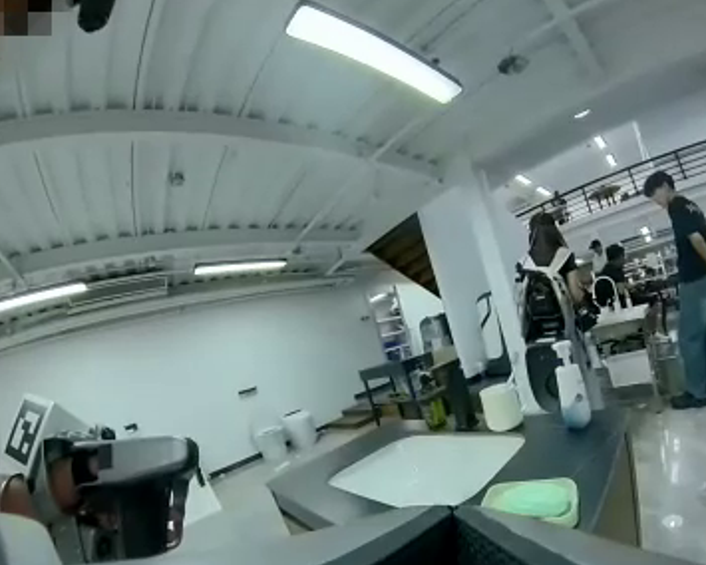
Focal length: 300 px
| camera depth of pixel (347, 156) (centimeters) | 268.3 |
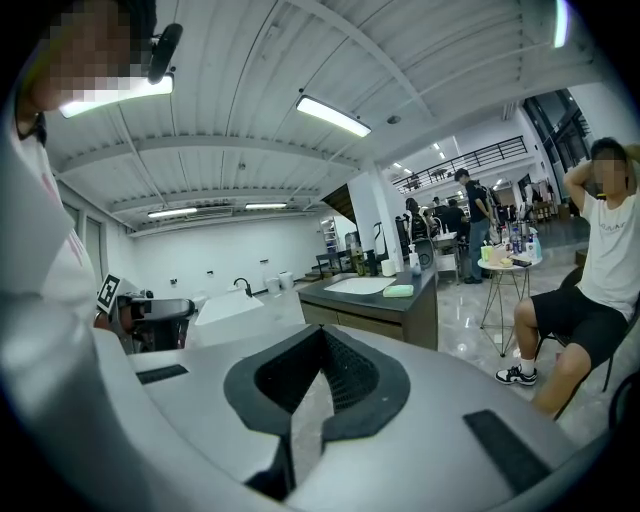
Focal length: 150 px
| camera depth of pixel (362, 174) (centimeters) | 359.4 |
